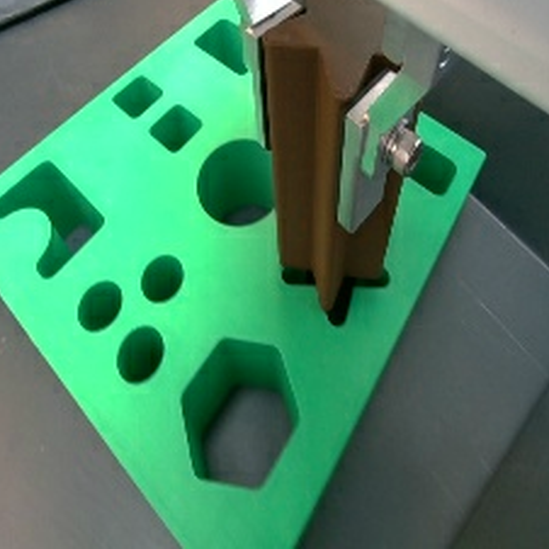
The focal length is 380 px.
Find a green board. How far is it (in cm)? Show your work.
Pixel: (122, 256)
Edges: (21, 162), (378, 374)
Size in the image = √((378 − 21)² + (374 − 162)²) = 415 px
Actual size ≈ 23.0 cm
Depth = focal length × actual size ÷ size in the image = 380 × 23.0 ÷ 415 = 21.1 cm
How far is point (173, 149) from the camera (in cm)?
27.0
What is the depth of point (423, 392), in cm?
22.5
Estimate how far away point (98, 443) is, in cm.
20.9
